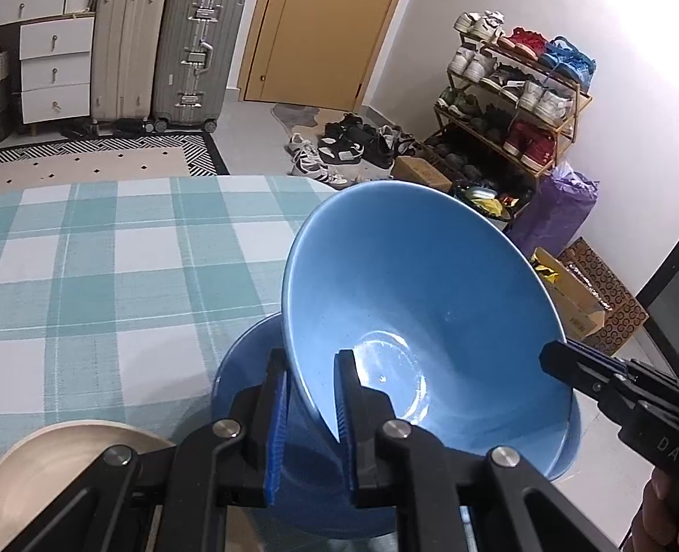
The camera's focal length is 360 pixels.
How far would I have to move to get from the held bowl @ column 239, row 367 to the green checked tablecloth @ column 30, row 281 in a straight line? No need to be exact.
About 38cm.
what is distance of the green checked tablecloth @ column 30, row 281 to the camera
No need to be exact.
About 35cm.
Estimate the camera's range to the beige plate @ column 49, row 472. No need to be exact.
About 20cm.
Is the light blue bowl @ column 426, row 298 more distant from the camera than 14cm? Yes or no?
Yes.
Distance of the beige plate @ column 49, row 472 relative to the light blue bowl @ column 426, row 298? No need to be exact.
About 35cm.
